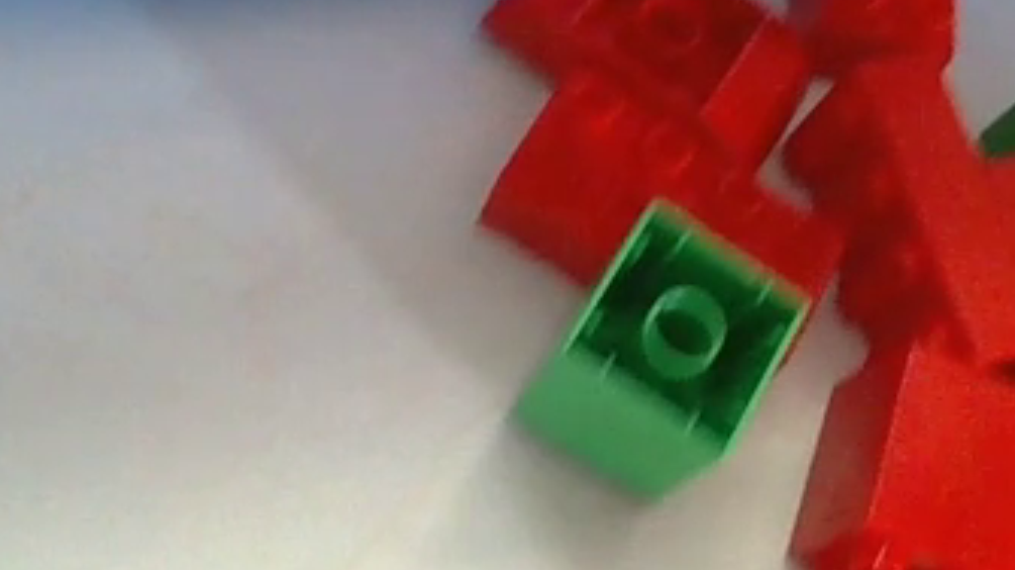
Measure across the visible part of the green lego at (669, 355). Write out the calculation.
Actual size ≈ 4.6 cm
Edge pixels: (593, 469), (737, 255)
Size in pixels = √((737 − 593)² + (469 − 255)²) = 258 px
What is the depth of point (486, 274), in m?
0.23
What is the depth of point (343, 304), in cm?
22.1
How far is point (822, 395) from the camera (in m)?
0.24
